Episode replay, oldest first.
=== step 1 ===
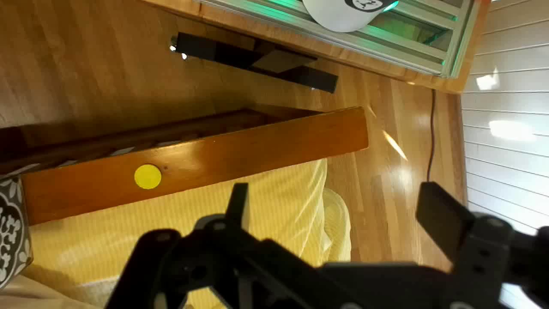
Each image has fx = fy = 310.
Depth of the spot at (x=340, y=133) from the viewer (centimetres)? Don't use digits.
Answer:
forty-six centimetres
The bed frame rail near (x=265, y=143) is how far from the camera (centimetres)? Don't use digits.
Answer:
forty-four centimetres
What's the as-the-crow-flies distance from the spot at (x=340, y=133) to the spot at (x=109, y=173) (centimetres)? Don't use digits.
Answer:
thirty-one centimetres
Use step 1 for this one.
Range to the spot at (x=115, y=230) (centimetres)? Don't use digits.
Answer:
fifty centimetres
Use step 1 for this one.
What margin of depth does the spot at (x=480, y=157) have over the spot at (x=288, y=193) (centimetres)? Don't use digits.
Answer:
forty-five centimetres
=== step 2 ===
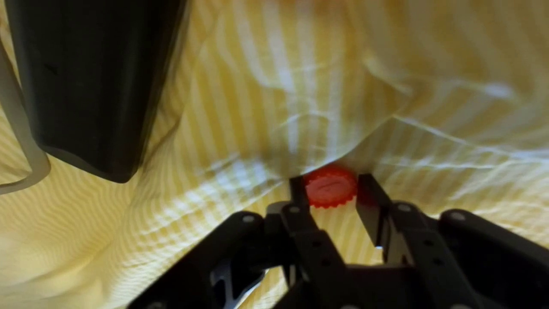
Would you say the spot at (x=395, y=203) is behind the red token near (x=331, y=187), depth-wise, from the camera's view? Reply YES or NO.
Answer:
NO
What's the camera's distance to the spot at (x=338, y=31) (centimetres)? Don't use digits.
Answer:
eight centimetres
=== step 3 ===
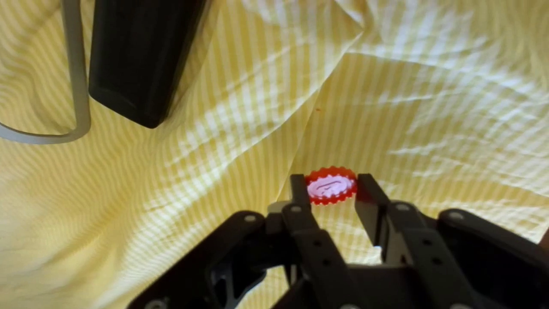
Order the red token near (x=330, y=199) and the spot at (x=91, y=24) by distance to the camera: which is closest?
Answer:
the red token near (x=330, y=199)
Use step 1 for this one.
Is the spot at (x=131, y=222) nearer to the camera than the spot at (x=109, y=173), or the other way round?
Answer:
the spot at (x=109, y=173)
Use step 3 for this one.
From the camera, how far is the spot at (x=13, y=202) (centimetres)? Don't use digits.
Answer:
thirty-four centimetres
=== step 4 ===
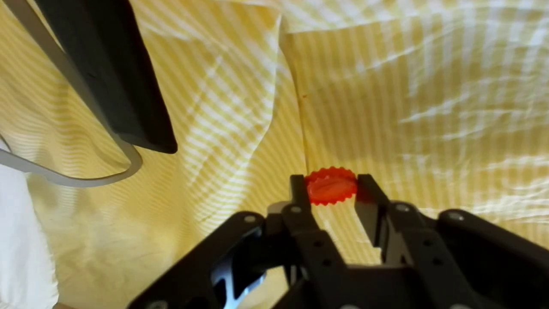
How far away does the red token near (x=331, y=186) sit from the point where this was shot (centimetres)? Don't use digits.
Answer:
sixteen centimetres
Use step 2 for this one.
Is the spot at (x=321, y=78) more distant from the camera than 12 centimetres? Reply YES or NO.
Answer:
NO
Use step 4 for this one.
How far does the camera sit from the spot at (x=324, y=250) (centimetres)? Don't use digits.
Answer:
nine centimetres
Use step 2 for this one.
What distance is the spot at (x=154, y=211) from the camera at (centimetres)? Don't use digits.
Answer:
fifteen centimetres
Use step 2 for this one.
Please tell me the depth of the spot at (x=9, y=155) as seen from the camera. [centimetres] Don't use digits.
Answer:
twenty centimetres
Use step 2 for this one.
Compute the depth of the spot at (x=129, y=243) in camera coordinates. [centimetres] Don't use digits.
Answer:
nineteen centimetres
